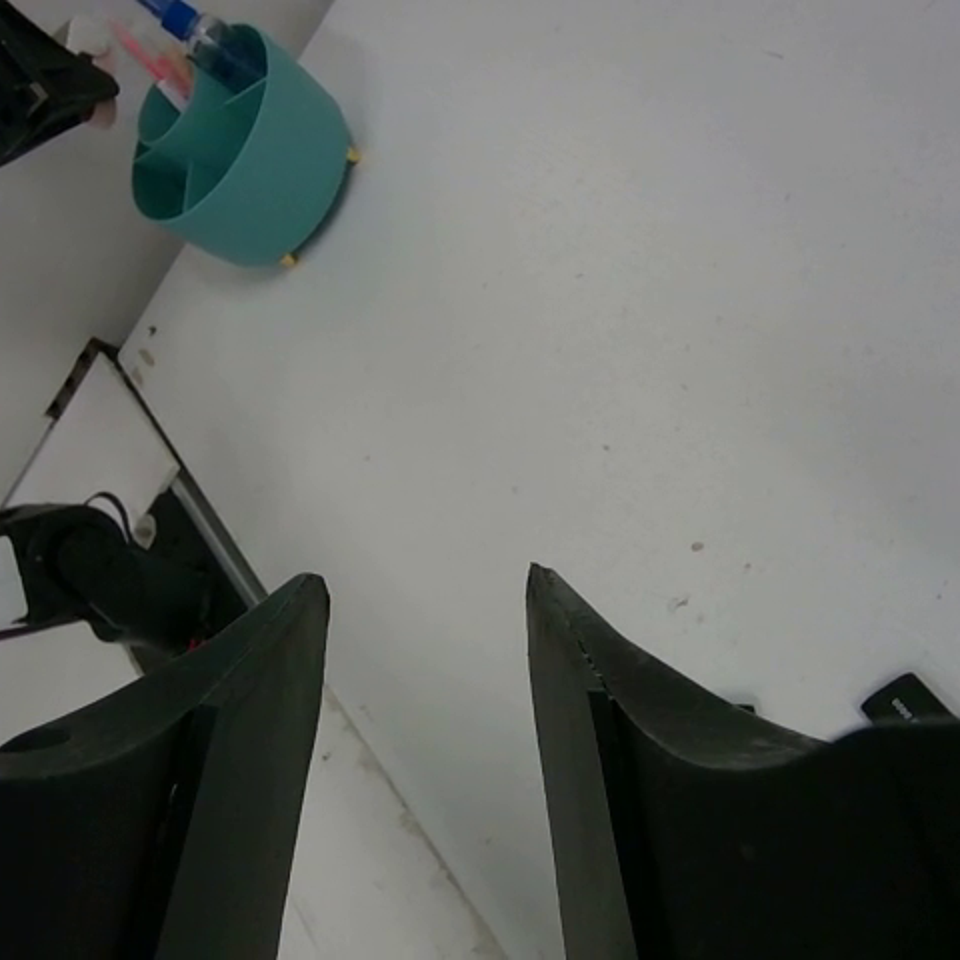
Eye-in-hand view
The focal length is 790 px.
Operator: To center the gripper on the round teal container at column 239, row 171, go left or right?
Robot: left
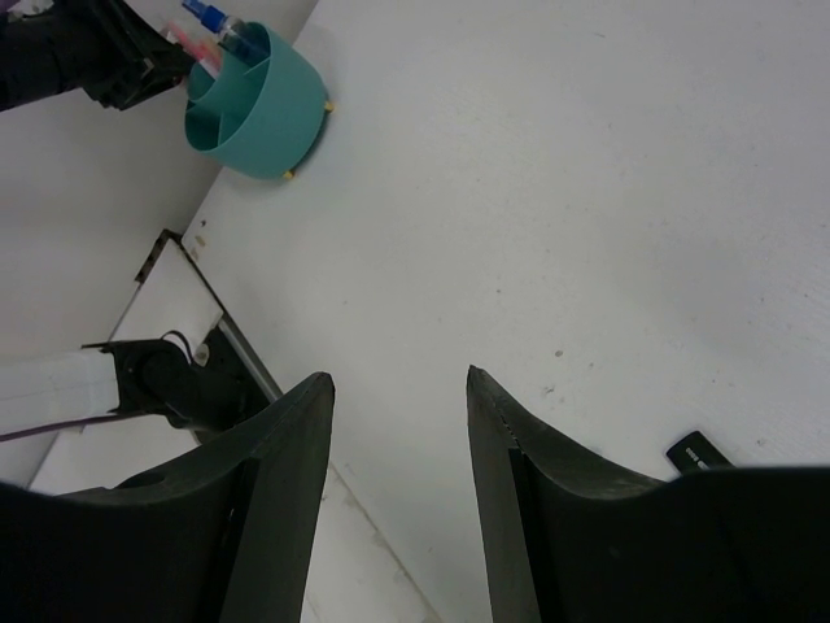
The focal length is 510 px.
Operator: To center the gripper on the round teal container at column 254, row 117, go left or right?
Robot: left
